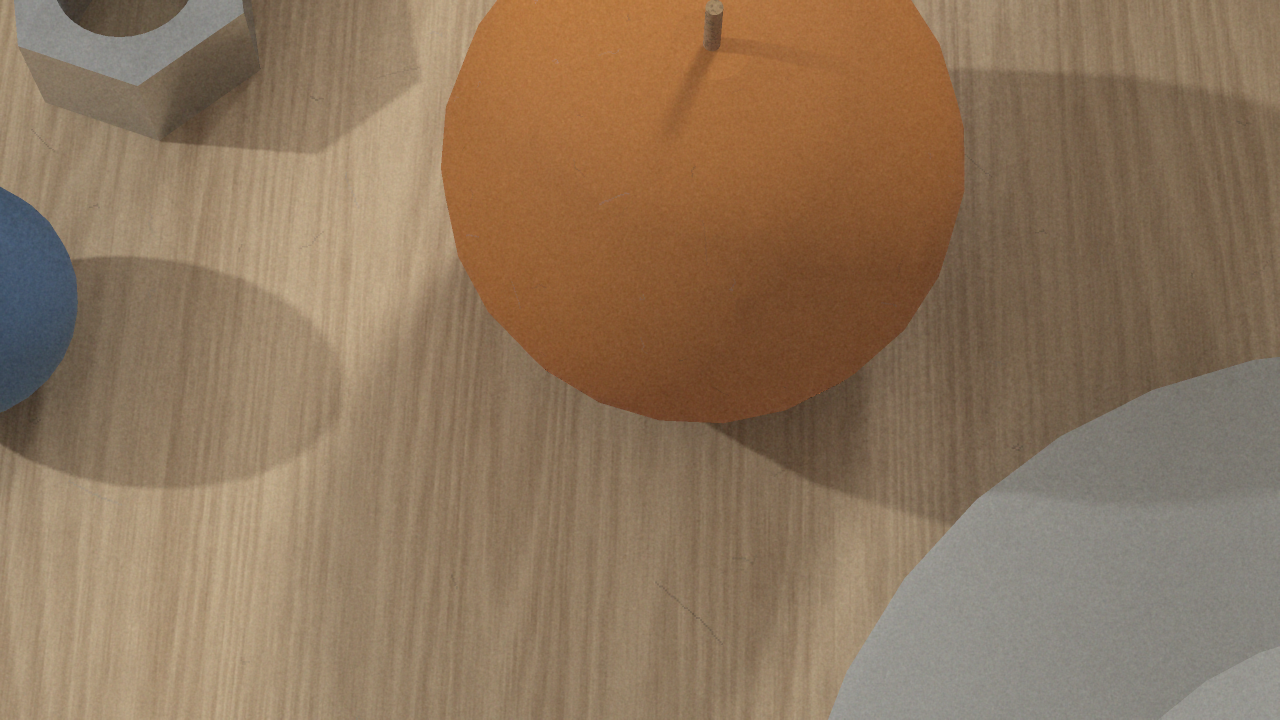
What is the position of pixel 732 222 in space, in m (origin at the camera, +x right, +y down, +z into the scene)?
(0.013, -0.020, 0.330)

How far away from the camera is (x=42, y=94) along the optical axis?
41.0cm

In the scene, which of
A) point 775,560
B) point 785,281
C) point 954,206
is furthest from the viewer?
point 775,560

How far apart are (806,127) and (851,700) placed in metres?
0.090

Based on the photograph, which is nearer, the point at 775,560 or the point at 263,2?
the point at 775,560

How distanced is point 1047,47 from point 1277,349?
2.70 inches

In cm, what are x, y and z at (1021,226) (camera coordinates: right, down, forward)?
(6.7, -2.3, 40.6)

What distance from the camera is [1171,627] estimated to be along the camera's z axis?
37.2 cm

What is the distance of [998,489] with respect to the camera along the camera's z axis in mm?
370

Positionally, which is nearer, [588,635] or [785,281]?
[785,281]

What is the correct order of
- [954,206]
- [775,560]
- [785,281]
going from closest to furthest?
1. [785,281]
2. [954,206]
3. [775,560]

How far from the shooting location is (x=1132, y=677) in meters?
0.370

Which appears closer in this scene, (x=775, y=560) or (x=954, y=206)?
(x=954, y=206)

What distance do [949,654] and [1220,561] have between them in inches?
1.90

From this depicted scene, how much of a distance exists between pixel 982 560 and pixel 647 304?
0.240 feet

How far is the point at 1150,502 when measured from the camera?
37.3 centimetres

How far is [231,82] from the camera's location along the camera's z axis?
41.2cm

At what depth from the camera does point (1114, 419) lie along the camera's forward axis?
1.230ft

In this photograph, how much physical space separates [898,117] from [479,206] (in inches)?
2.49

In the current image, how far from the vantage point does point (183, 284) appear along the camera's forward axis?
0.401 metres

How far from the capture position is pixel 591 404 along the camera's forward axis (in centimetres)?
39.3

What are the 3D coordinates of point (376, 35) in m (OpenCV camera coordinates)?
(-0.048, -0.059, 0.419)

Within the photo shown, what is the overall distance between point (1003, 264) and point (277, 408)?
12.7 centimetres
